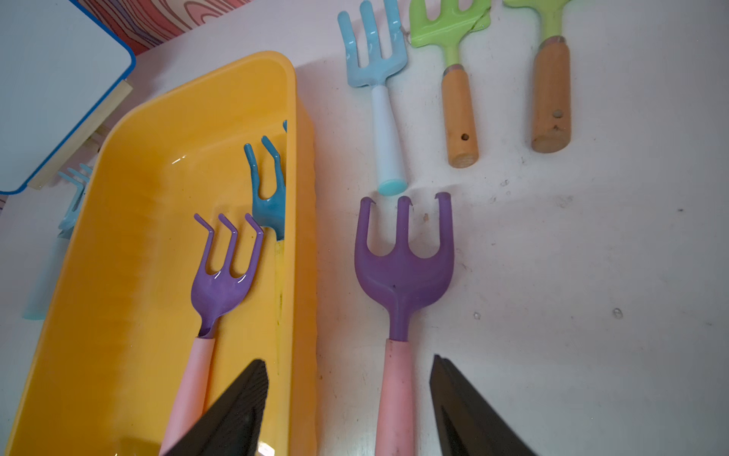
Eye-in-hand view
(1) How far is the purple hand rake seen at (400, 277) displaced sideways from the gripper fingers? (in centimeters) A rough figure will do. Spell it out.
Solution: right three centimetres
(2) Looking down the gripper's axis, how far ahead of the tips is the purple hand rake seen at (400, 277)? (in centimeters) A rough figure will do. Spell it out.
Solution: eight centimetres
